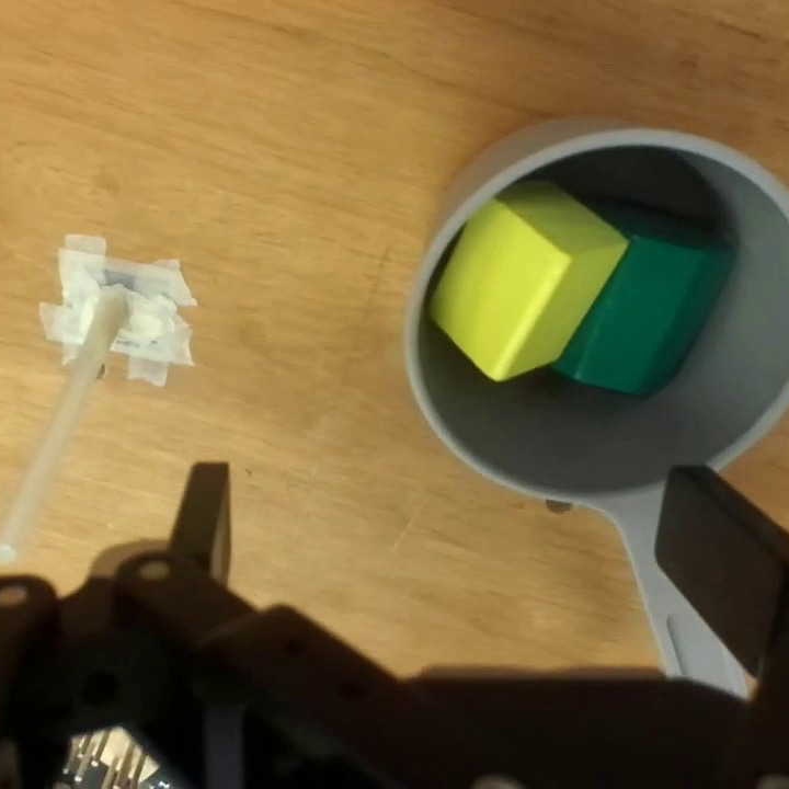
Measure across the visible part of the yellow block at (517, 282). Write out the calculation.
Real size ≈ 4.4 cm
Opposite edges: (470, 358), (571, 197)
Size in the image = sqrt((571 - 470)^2 + (358 - 197)^2) = 190 px
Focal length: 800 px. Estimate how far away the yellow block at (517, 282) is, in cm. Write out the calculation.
Depth = focal length * real size / size in the image = 800 * 4.4 / 190 = 18.5 cm
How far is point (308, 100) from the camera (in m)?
0.213
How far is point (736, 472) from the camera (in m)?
0.251
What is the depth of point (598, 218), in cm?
18.5
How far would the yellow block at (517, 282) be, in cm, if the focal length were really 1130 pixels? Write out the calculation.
Depth = focal length * real size / size in the image = 1130 * 4.4 / 190 = 26.2 cm
